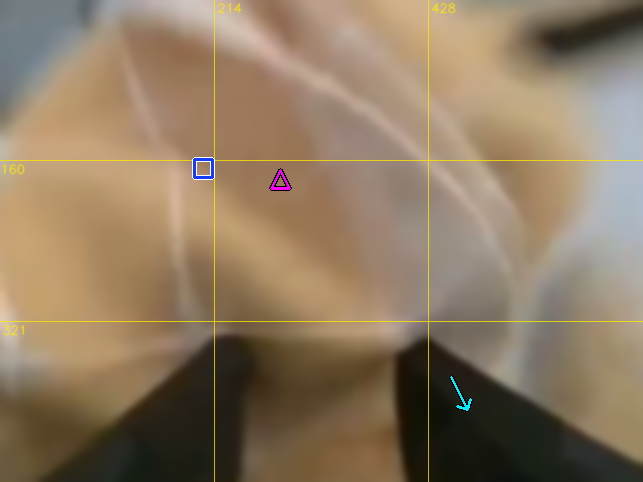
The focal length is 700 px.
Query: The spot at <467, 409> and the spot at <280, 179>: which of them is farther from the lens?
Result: The spot at <280, 179>
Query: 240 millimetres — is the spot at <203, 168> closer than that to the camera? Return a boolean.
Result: True
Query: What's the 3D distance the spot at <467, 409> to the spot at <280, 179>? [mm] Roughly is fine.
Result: 55 millimetres
